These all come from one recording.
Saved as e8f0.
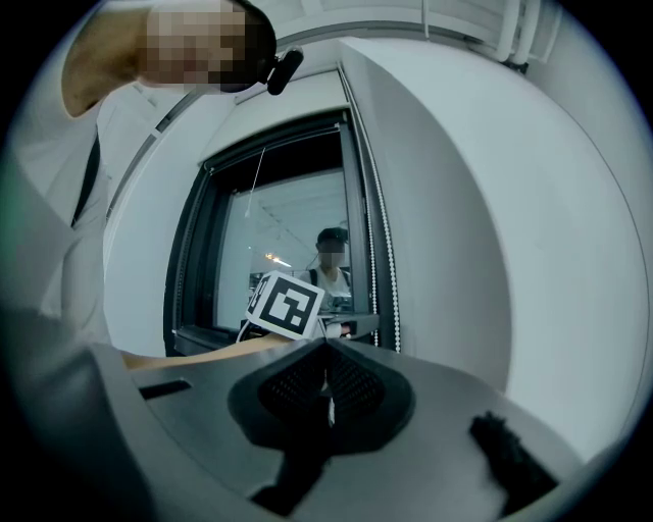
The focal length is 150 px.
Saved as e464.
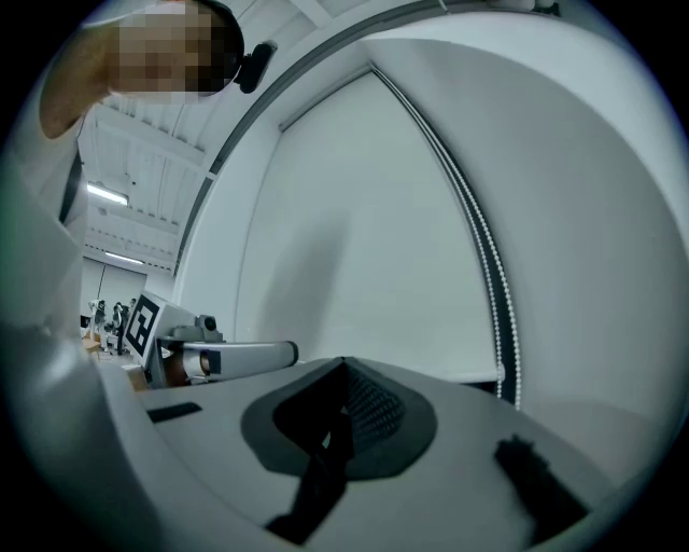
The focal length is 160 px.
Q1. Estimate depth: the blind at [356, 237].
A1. About 0.312m.

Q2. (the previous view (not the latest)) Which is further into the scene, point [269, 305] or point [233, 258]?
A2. Point [233, 258].

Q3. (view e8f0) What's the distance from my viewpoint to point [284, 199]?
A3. About 0.638m.

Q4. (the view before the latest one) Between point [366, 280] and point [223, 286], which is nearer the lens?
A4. Point [366, 280].

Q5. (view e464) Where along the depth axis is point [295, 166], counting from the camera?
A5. About 0.559m.

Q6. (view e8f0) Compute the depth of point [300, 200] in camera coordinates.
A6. About 0.614m.

